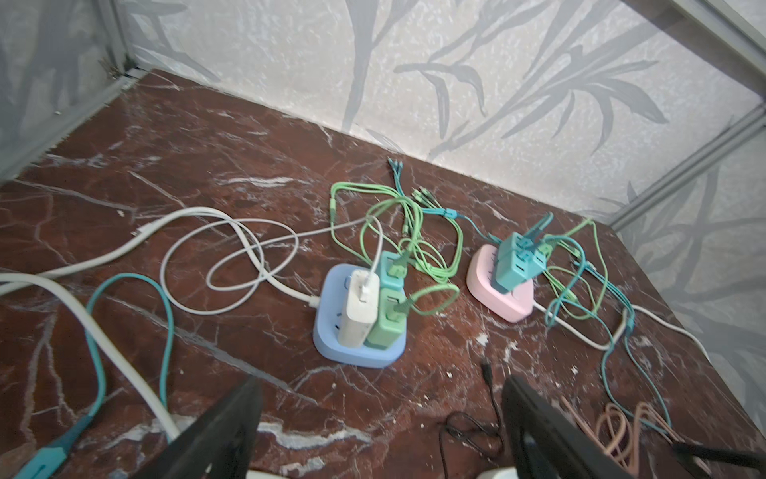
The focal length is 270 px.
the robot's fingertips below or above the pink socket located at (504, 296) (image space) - below
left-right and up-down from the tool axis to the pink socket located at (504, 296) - right by 18.0 centimetres, down by 15.5 centimetres
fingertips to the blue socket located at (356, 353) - 17.7 centimetres
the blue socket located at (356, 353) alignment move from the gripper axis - left by 2.2 centimetres, down by 12.3 centimetres
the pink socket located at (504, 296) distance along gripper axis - 24.7 centimetres
